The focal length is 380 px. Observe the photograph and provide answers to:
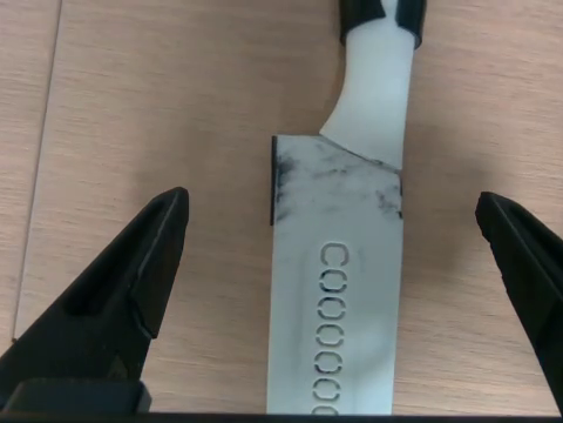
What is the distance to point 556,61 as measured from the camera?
0.141 metres

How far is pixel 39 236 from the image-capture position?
5.52 inches

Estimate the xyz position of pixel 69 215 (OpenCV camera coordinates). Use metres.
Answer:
(-0.075, 0.002, 0.141)

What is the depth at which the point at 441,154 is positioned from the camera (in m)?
0.138

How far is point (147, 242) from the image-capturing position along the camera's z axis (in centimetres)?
10.0

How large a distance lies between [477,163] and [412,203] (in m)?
0.030

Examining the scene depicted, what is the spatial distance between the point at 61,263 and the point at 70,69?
0.071 m

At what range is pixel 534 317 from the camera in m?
0.093

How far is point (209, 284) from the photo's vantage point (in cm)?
13.8

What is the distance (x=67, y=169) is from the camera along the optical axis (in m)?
0.143

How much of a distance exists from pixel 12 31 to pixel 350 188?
138 millimetres

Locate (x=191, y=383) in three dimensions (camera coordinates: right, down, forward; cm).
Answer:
(-3.1, 6.0, 13.4)

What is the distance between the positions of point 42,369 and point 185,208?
71 mm

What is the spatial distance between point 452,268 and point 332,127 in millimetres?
66

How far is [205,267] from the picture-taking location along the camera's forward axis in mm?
138

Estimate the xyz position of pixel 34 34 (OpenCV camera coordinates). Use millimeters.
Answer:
(-92, -66, 148)

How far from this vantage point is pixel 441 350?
13.2 centimetres

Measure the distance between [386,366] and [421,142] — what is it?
80 mm
